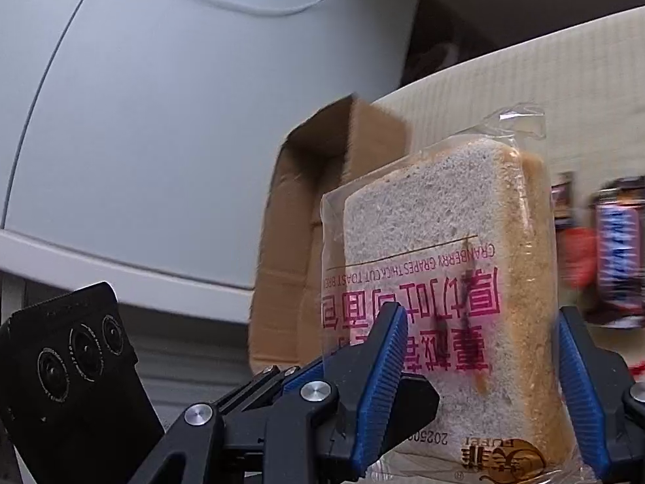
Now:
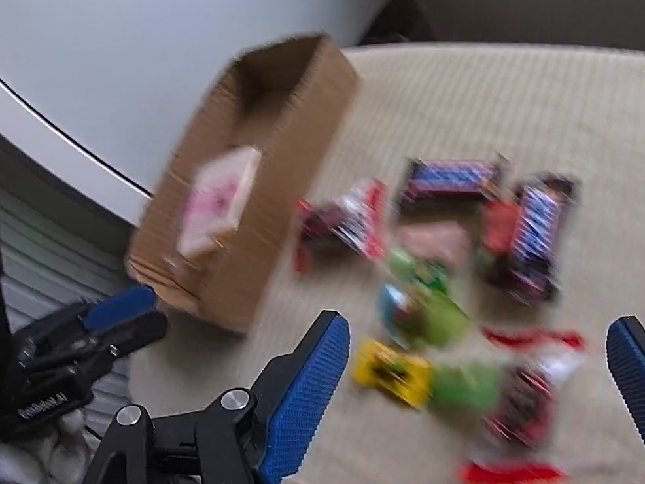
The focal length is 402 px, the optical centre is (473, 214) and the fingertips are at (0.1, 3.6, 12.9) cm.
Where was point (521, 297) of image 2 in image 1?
[619, 324]
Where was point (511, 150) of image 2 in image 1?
[574, 158]
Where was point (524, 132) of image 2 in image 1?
[582, 133]
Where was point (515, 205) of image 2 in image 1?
[592, 226]
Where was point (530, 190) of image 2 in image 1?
[602, 204]
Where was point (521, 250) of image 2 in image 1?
[608, 275]
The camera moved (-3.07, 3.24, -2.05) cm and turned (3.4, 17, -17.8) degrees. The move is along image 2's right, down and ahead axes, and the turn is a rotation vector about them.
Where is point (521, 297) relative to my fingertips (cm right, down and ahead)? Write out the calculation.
Same point in image 1: (619, 324)
Lens distortion: too large to triangulate
Depth ≈ 21.1 cm
Right of the camera = (x - centre x) * depth / focal length = (521 - 473) * 21.1 / 402 = 2.5 cm
Down from the camera = (y - centre y) * depth / focal length = (297 - 214) * 21.1 / 402 = 4.4 cm
Offset = (right, down, depth) - fingertips = (2.5, 4.4, 21.1) - (0.1, 3.6, 12.9) = (2.4, 0.8, 8.2) cm
Between the fingers? no
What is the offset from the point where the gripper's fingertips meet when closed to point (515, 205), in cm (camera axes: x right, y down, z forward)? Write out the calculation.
Same point in image 1: (592, 226)
Lens distortion: small
Corrected for the turn = (592, 226) rotated by (-3.4, -17, 17.8) degrees = (459, 265)
Parallax in y = 265 - 205 = 60 px
Pixels from centre = 265 - 214 = 51 px
Depth = (focal length * move down - pixels from centre * move ahead) / parallax = (402 * 3.24 - 51 * (-2.05)) / 60 = (1302.48 - (-104.55)) / 60 = 1407.03 / 60 = 23.5 cm
Right of the camera = (x - centre x) * depth / focal length = (515 - 473) * 23.5 / 402 = 2.5 cm
Down from the camera = (y - centre y) * depth / focal length = (205 - 214) * 23.5 / 402 = -0.5 cm
Offset = (right, down, depth) - fingertips = (2.5, -0.5, 23.5) - (0.1, 3.6, 12.9) = (2.4, -4.1, 10.6) cm
Between the fingers? no
